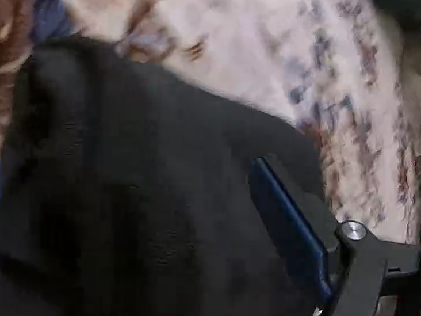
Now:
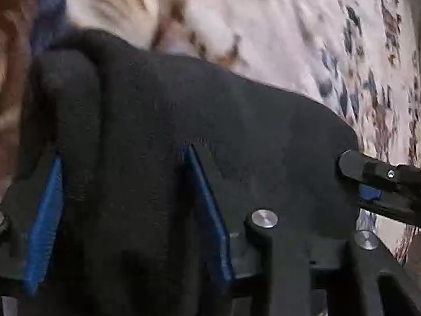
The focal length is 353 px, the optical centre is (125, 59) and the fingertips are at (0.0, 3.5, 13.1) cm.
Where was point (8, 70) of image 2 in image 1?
[13, 30]
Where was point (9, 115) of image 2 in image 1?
[10, 65]
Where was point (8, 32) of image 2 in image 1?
[15, 2]
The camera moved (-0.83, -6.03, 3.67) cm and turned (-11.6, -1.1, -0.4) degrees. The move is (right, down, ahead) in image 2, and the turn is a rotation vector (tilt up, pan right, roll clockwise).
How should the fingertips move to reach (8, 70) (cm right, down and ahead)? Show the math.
In image 1: (13, 30)
Lens distortion: small
With the camera's turn undone = (13, 30) rotated by (11.6, 1.1, 0.4) degrees = (17, -45)
Shift in y = -45 - 70 = -115 px
Pixels from centre = -45 - 59 = -104 px
Depth = (focal length × move down - pixels from centre × move ahead) / shift = (353 × (-6.03) - (-104) × 3.67) / (-115) = (-2128.59 - (-381.68)) / (-115) = -1746.91 / (-115) = 15.2 cm
Right of the camera ≈ -5.2 cm
Down from the camera ≈ 0.5 cm
From the fingertips = (right, down, depth) - fingertips = (-5.2, 0.5, 15.2) - (0.0, 3.5, 13.1) = (-5.2, -3.0, 2.1) cm
If I closed now, would that point be between the fingertips? no
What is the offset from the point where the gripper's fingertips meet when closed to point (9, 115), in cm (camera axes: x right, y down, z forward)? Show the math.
In image 1: (10, 65)
Lens distortion: small
With the camera's turn undone = (10, 65) rotated by (11.6, 1.1, 0.4) degrees = (16, -8)
Shift in y = -8 - 115 = -123 px
Pixels from centre = -8 - 59 = -67 px
Depth = (focal length × move down - pixels from centre × move ahead) / shift = (353 × (-6.03) - (-67) × 3.67) / (-123) = (-2128.59 - (-245.89)) / (-123) = -1882.7 / (-123) = 15.3 cm
Right of the camera ≈ -5.3 cm
Down from the camera ≈ 2.5 cm
From the fingertips = (right, down, depth) - fingertips = (-5.3, 2.5, 15.3) - (0.0, 3.5, 13.1) = (-5.3, -1.0, 2.2) cm
If I closed now, would that point be between the fingertips? no
